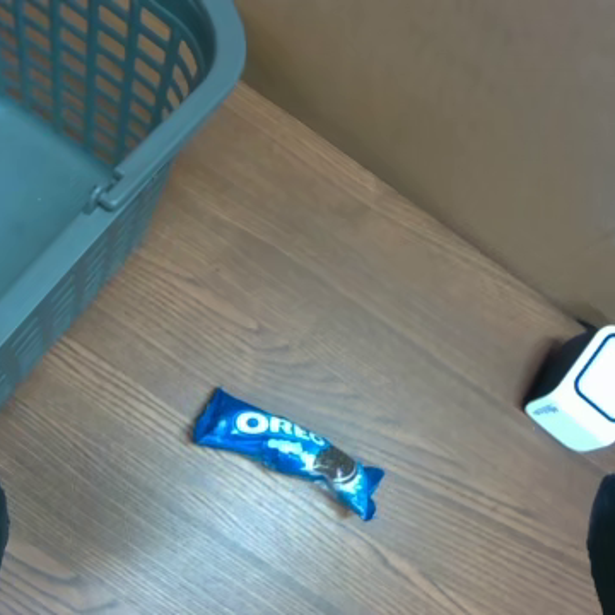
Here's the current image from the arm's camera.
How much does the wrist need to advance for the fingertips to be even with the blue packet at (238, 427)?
344 mm

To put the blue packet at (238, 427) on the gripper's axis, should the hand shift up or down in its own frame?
down

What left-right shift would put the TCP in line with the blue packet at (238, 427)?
left by 50 mm

